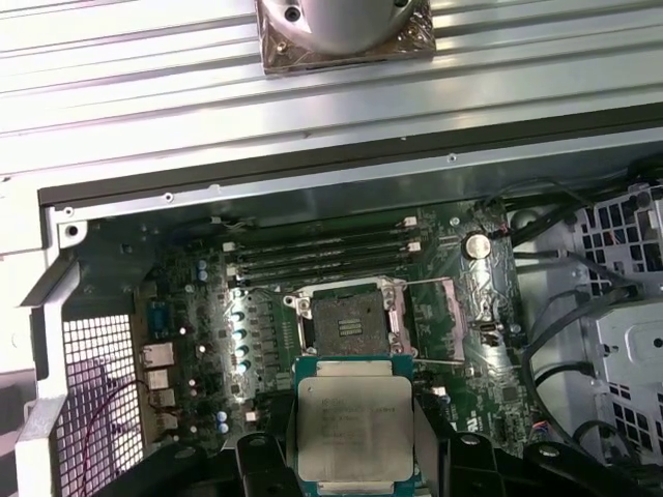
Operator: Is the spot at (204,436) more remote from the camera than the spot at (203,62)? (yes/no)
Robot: No
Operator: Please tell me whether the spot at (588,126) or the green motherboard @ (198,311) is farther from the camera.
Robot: The green motherboard @ (198,311)
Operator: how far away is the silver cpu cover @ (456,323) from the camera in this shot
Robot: Roughly 33.8 cm
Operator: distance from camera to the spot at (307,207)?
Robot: Roughly 30.3 cm
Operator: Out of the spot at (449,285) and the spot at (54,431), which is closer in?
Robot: The spot at (54,431)
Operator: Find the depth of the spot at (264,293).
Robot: Roughly 34.2 cm
